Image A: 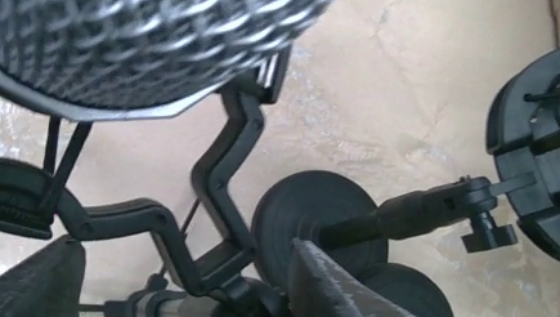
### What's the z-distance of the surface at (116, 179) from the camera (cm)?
39.5 centimeters.

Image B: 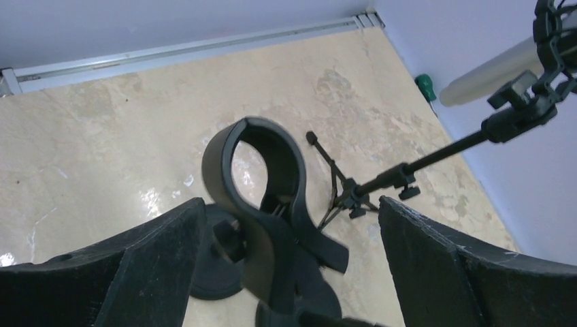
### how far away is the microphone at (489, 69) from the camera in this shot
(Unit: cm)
27.7 centimeters.

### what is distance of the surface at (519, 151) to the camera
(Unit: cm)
52.7 centimeters.

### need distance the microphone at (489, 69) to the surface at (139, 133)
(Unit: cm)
38.9 centimeters.

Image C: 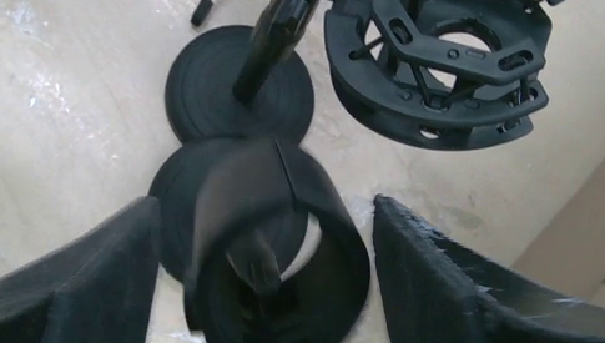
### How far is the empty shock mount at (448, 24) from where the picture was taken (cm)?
23.9 centimeters.

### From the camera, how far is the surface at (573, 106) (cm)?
47.6 centimeters.

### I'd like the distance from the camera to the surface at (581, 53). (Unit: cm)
48.8 centimeters.

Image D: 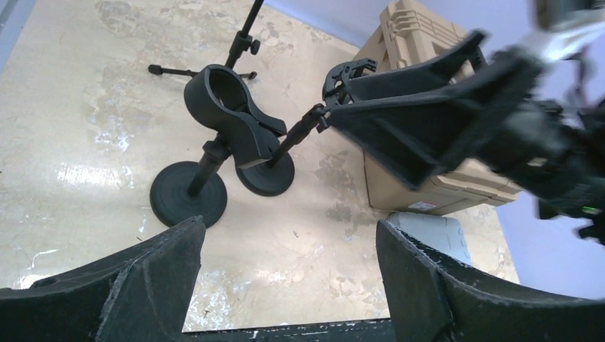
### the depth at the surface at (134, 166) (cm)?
43.9 centimeters.

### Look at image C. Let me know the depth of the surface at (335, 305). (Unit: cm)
14.1 centimeters.

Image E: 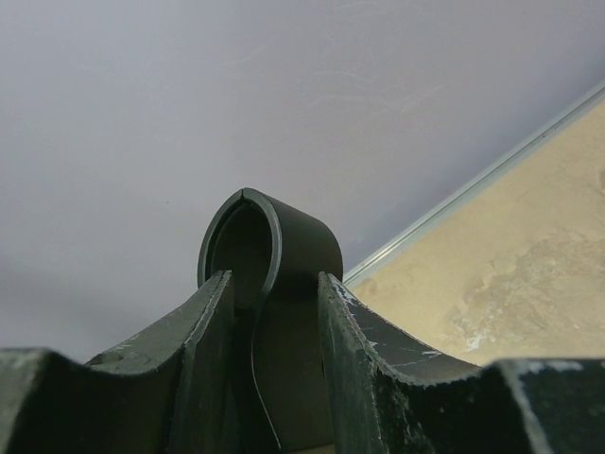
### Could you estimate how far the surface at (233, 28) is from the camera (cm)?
40.4 centimeters.

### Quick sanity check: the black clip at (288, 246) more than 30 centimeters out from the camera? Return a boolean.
False

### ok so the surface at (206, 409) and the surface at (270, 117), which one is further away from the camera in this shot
The surface at (270, 117).

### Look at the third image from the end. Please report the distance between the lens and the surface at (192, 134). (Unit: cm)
37.7 centimeters.

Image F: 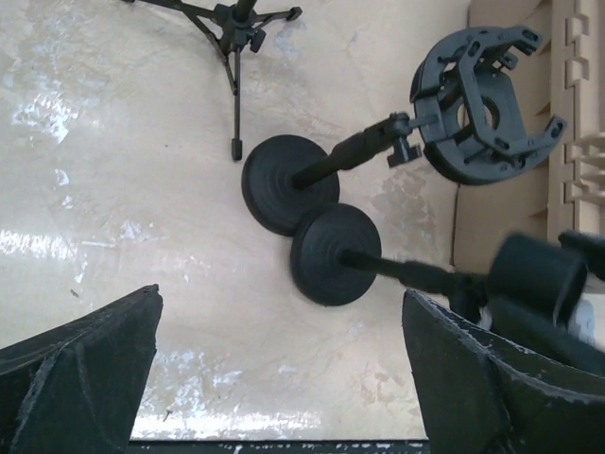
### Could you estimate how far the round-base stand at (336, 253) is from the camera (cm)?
42.4 centimeters.

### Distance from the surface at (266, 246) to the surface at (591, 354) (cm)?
29.7 centimeters.

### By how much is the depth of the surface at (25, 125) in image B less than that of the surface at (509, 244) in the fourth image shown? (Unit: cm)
53.0 centimeters.

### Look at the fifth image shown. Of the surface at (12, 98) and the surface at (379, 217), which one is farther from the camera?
The surface at (379, 217).

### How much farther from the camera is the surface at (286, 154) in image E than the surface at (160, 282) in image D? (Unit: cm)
39.4 centimeters.

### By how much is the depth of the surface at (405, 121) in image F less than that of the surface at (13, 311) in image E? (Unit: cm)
20.8 centimeters.

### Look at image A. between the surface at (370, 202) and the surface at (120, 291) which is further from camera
The surface at (370, 202).

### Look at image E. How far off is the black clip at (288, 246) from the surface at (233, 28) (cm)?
34.0 centimeters.

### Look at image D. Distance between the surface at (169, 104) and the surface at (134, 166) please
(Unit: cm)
12.4 centimeters.

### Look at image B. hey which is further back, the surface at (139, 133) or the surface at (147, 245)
The surface at (139, 133).

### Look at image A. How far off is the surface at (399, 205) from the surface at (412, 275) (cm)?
14.2 centimeters.

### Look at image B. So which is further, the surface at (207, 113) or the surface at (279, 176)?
The surface at (207, 113).

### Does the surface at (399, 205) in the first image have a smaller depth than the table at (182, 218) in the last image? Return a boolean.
True

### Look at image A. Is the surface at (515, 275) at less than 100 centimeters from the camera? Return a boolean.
True

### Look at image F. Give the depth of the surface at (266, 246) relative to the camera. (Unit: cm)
42.0 centimeters.

